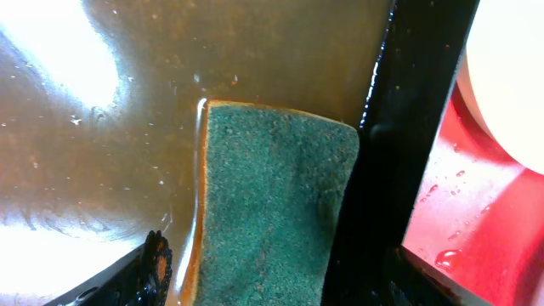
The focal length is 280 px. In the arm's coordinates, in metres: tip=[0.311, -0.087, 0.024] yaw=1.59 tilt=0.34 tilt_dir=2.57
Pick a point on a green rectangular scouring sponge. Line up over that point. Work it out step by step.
Green rectangular scouring sponge: pixel (273, 204)
Spot straight below the gripper: (262, 231)
Offset right in the image ≈ 0.004 m
Offset up in the image ≈ 0.011 m
Image right, in the arm's axes = (cos(yaw), sin(yaw)) = (cos(1.59), sin(1.59)) = (-0.019, 1.000)
Image up, in the arm's axes = (-sin(yaw), cos(yaw)) = (-1.000, -0.019)
Move = offset right × image right + offset up × image up = 0.004 × (-0.019, 1.000) + 0.011 × (-1.000, -0.019) = (-0.011, 0.004) m
Target = tip + move = (0.311, -0.087) + (-0.011, 0.004) = (0.300, -0.083) m
Length of the move = √((-0.011)² + 0.004²) = 0.012 m
Lined up to begin with (within 0.02 m)? 0.012 < 0.02, so yes
